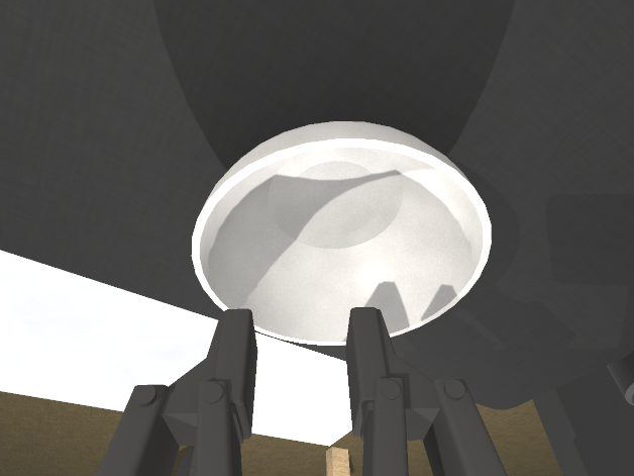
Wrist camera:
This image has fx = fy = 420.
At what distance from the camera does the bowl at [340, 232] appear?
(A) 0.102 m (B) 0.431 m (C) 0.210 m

(C) 0.210 m

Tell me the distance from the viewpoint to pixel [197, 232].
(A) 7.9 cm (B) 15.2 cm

(B) 15.2 cm

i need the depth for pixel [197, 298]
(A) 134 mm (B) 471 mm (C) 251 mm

(C) 251 mm

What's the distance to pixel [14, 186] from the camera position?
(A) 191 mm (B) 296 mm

(A) 191 mm

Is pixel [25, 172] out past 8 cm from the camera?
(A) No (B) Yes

(B) Yes

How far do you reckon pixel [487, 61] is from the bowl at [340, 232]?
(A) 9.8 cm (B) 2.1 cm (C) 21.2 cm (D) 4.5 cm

(A) 9.8 cm

